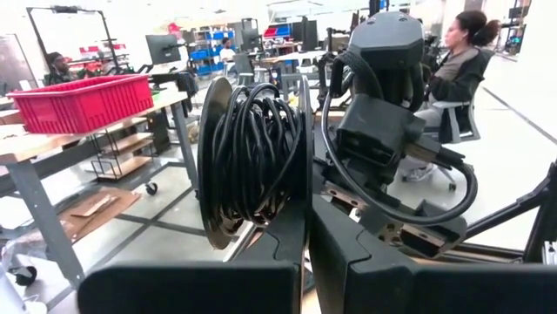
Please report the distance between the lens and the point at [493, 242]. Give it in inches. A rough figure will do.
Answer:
31
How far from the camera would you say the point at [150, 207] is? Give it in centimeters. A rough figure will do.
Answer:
265
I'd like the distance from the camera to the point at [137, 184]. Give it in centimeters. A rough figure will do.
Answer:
223
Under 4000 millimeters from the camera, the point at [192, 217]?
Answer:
yes
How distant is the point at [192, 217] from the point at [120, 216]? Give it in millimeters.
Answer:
684
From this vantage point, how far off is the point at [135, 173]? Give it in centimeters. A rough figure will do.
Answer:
236
